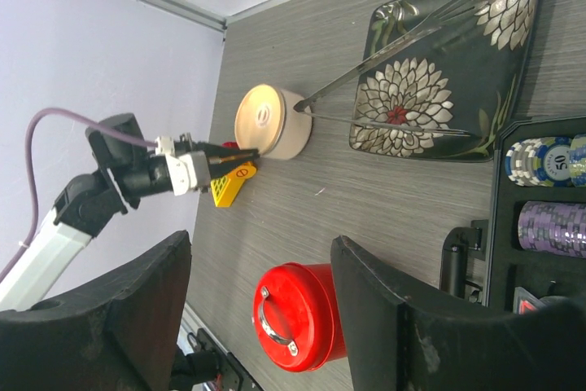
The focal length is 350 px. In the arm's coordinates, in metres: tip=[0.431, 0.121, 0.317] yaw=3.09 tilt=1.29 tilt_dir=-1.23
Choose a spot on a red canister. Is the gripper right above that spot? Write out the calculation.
Red canister: at (300, 318)
Going straight down, the gripper lands at: (496, 258)
Gap right in the picture ≈ -0.138 m
Gap up in the picture ≈ -0.052 m
Picture right, in the arm's axes = (cos(yaw), sin(yaw)) = (cos(3.09), sin(3.09)) = (-0.999, 0.052)
Picture up, in the arm's axes = (-sin(yaw), cos(yaw)) = (-0.052, -0.999)
Move = gap right × picture right + gap up × picture up = -0.138 × (-0.999, 0.052) + (-0.052) × (-0.052, -0.999) = (0.141, 0.045) m
Goal = tip + move = (0.431, 0.121) + (0.141, 0.045) = (0.572, 0.166) m
Length of the move = √(0.141² + 0.045²) = 0.148 m
Lined up (within 0.02 m)? 0.148 ≥ 0.02, so no
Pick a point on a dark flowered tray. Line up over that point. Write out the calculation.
Dark flowered tray: at (430, 98)
Going straight down, the gripper lands at: (496, 258)
Gap right in the picture ≈ -0.058 m
Gap up in the picture ≈ 0.186 m
Picture right, in the arm's axes = (cos(yaw), sin(yaw)) = (cos(3.09), sin(3.09)) = (-0.999, 0.052)
Picture up, in the arm's axes = (-sin(yaw), cos(yaw)) = (-0.052, -0.999)
Move = gap right × picture right + gap up × picture up = -0.058 × (-0.999, 0.052) + 0.186 × (-0.052, -0.999) = (0.048, -0.189) m
Goal = tip + move = (0.431, 0.121) + (0.048, -0.189) = (0.479, -0.068) m
Length of the move = √(0.048² + (-0.189)²) = 0.195 m
Lined up to begin with (within 0.02 m)? 0.195 ≥ 0.02, so no
